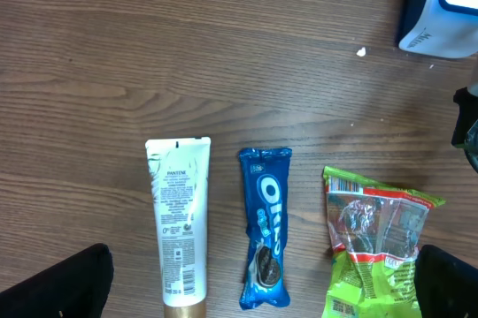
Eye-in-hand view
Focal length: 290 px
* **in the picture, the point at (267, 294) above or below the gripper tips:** Below
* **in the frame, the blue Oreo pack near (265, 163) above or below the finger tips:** Above
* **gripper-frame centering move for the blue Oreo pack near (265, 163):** Right by 7 millimeters, down by 76 millimeters
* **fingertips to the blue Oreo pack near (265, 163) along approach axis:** 222 millimeters
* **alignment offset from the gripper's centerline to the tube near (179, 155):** Left by 95 millimeters, down by 73 millimeters
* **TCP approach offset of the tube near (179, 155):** 236 millimeters
